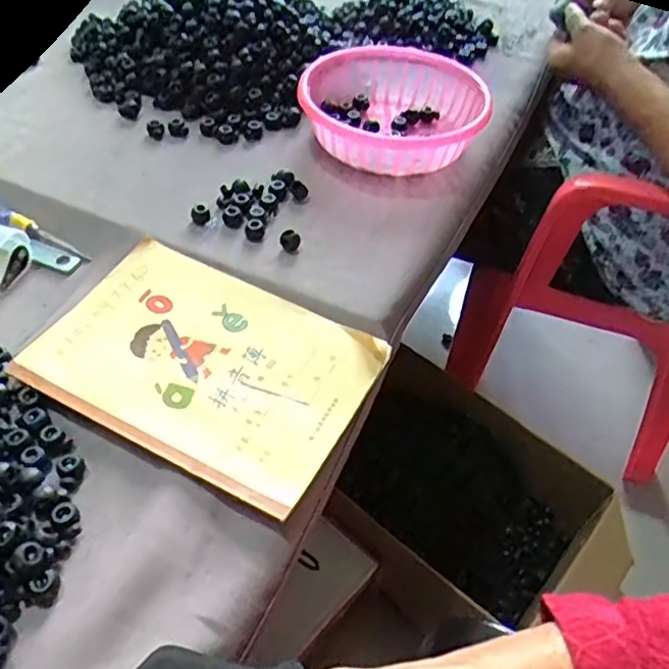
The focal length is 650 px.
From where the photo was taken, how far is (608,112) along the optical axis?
71.1 cm

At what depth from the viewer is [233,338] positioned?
1.460 ft

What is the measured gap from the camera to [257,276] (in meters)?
0.48

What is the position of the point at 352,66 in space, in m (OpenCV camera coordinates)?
(0.018, -0.266, 0.644)

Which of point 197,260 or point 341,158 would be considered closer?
point 197,260

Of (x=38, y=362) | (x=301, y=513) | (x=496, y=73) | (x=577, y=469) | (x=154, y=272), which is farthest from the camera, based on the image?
(x=577, y=469)

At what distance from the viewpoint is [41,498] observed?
36.2cm

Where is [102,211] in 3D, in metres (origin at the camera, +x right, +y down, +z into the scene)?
(-0.188, -0.100, 0.525)

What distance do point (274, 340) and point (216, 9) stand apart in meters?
0.40

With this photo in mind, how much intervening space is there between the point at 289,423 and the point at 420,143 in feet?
0.88

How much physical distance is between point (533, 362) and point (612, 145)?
1.110ft

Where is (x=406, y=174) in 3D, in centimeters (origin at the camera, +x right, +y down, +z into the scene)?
(6.3, -14.0, 56.9)

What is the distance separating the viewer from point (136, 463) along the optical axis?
38.7 cm

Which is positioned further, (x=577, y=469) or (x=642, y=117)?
(x=577, y=469)

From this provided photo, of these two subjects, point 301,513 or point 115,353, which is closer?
point 301,513

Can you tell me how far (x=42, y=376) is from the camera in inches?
16.38

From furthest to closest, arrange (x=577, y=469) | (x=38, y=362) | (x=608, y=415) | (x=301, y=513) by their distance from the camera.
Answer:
(x=608, y=415) > (x=577, y=469) > (x=38, y=362) > (x=301, y=513)

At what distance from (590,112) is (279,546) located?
62.8 centimetres

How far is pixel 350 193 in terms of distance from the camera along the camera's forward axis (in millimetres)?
551

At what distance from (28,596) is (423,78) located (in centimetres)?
54.9

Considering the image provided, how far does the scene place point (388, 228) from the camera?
52.5 cm

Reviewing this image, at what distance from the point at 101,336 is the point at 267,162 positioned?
225 millimetres

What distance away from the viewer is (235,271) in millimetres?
486
